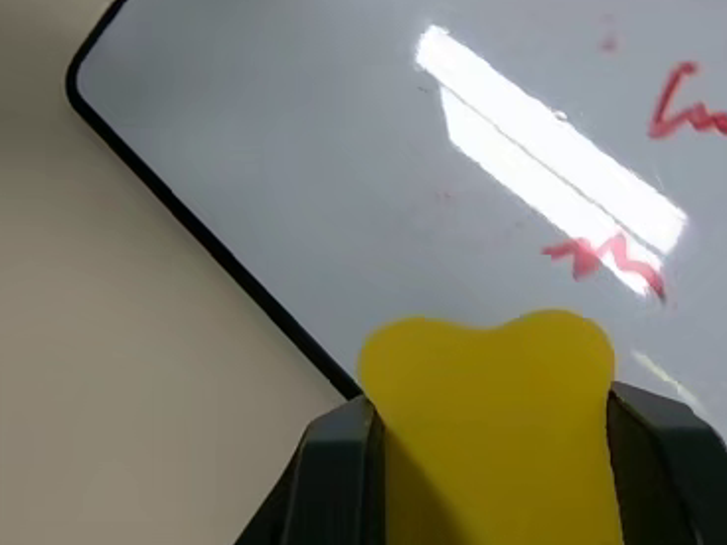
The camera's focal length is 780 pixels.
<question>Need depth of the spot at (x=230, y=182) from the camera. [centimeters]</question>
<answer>23.3</answer>
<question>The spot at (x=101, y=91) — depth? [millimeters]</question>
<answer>260</answer>
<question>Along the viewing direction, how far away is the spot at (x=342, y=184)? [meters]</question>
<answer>0.219</answer>
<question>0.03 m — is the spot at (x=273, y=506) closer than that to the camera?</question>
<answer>nope</answer>
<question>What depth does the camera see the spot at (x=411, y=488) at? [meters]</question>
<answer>0.089</answer>
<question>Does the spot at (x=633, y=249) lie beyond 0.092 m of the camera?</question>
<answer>yep</answer>
